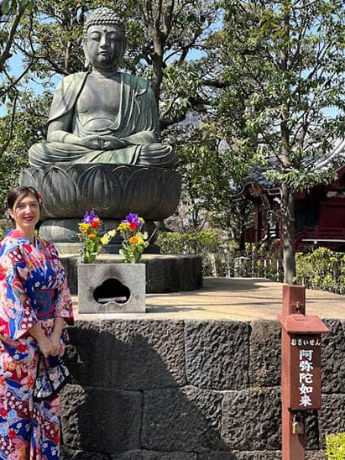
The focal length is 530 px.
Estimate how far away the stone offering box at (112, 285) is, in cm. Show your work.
Edge pixels: (77, 286), (146, 286)
Physical size ≈ 39.9 cm
Apparent size = 146 − 77 = 69 px
Distance = focal length × physical size ÷ apparent size = 530 × 39.9 ÷ 69 = 306.5 cm
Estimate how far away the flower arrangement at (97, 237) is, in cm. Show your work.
Edge pixels: (116, 228), (88, 263)
Physical size ≈ 26.6 cm
Apparent size = √((116 − 88)² + (263 − 228)²) = 45 px
Distance = focal length × physical size ÷ apparent size = 530 × 26.6 ÷ 45 = 313.3 cm
